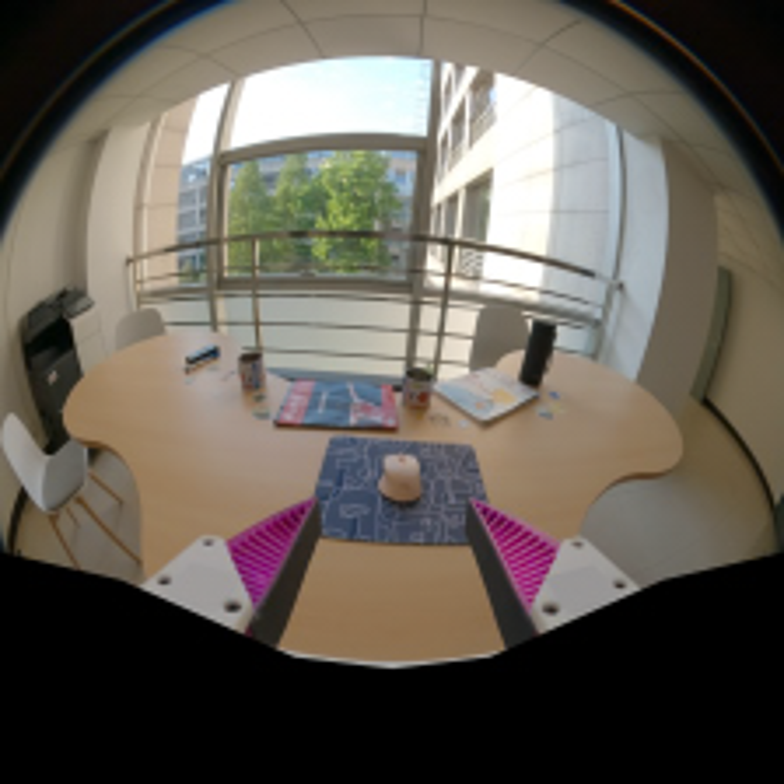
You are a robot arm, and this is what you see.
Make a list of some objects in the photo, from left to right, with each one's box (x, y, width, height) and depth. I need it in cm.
1. printed mug: [238, 350, 28, 42], 74.4 cm
2. red and blue magazine: [276, 382, 123, 48], 73.0 cm
3. dark blue patterned placemat: [315, 438, 171, 108], 51.6 cm
4. printed mug: [402, 368, 32, 42], 72.3 cm
5. white magazine: [434, 368, 105, 56], 83.2 cm
6. white chair: [469, 304, 59, 67], 160.3 cm
7. black bottle: [518, 322, 38, 66], 86.1 cm

